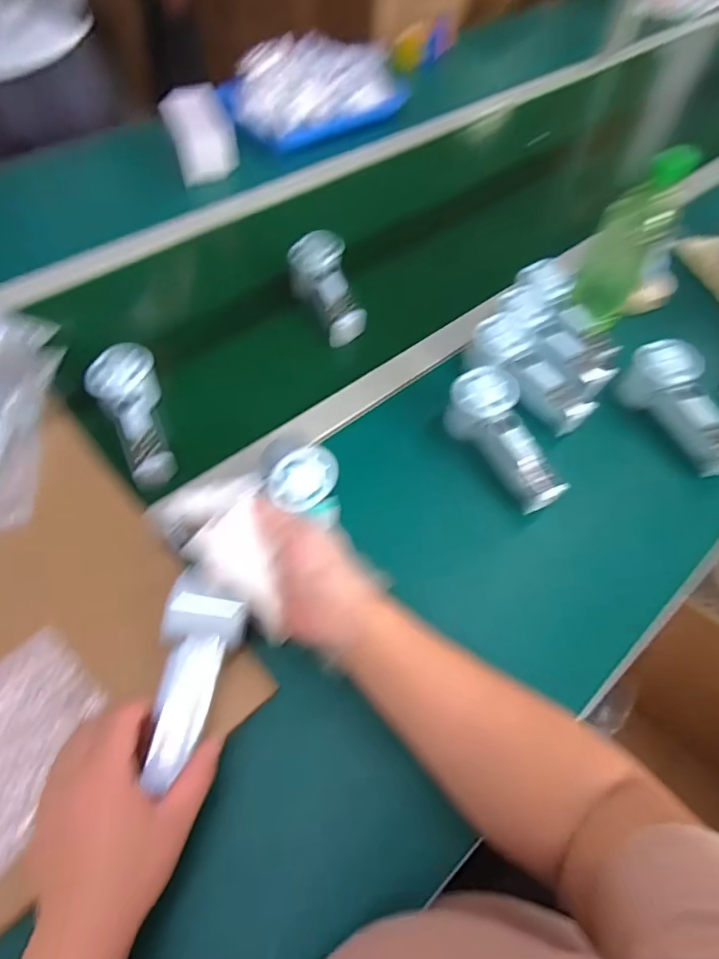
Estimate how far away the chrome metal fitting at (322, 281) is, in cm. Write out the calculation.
Edge pixels: (307, 233), (343, 346)
True size: about 15.6 cm
Size in the image = sqrt((343 - 307)^2 + (346 - 233)^2) = 119 px
Focal length: about 510 px
Distance from the camera = focal length * true size / size in the image = 510 * 15.6 / 119 = 66.9 cm
